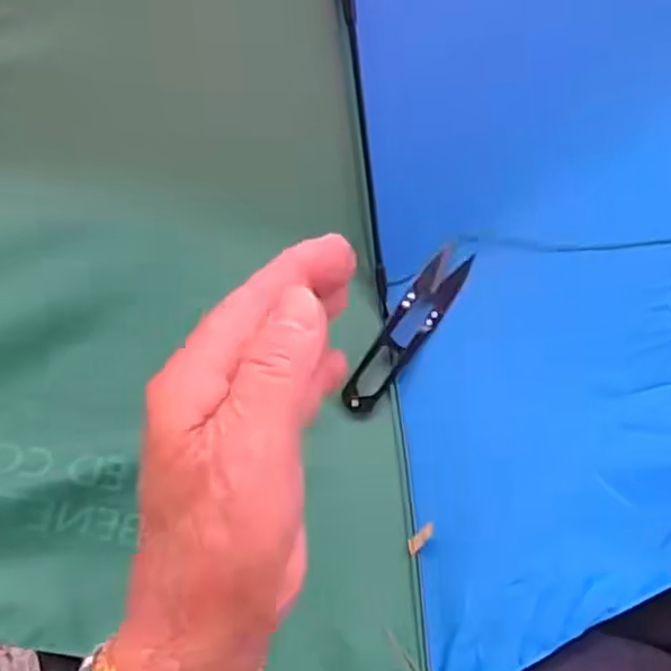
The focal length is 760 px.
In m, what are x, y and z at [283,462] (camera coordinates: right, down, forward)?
(-0.015, 0.038, 0.228)

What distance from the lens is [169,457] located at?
0.739ft

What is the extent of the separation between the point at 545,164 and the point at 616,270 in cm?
6.7

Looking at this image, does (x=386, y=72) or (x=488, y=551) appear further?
(x=386, y=72)

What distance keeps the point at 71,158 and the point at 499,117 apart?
0.212 m

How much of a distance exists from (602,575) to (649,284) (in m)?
0.150

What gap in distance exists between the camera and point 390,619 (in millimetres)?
350

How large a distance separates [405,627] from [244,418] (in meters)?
0.175

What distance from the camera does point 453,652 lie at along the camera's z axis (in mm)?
334

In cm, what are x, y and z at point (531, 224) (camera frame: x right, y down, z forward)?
(10.7, -5.9, 40.1)

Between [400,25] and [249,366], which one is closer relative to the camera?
[249,366]

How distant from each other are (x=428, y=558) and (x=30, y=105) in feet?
0.932

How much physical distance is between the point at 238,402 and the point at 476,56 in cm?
24.9

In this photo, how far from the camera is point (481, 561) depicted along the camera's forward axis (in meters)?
0.353

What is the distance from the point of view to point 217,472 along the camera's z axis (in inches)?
8.75

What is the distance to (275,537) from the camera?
0.739 feet

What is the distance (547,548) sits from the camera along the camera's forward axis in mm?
346

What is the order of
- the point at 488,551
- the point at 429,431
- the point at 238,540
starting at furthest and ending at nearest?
1. the point at 429,431
2. the point at 488,551
3. the point at 238,540

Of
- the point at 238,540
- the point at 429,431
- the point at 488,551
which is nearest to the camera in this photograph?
the point at 238,540

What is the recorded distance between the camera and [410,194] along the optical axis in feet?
1.327

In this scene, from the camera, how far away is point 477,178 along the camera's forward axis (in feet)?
1.320

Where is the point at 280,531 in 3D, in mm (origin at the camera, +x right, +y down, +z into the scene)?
(-15, 59, 227)
